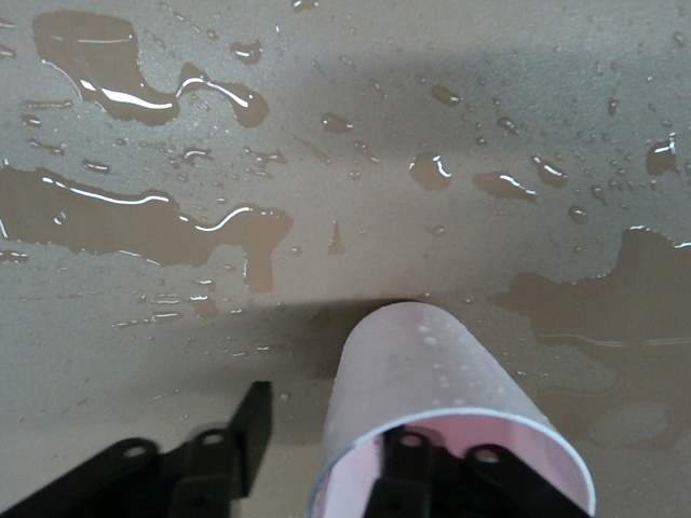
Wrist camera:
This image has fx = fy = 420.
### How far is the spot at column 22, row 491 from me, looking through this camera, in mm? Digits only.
218

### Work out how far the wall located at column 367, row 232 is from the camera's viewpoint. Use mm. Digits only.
171

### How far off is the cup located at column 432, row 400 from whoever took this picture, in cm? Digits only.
10.4

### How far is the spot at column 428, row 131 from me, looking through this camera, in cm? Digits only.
15.7

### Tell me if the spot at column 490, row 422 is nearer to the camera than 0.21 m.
yes

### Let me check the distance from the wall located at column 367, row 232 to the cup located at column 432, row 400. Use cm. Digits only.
8.3

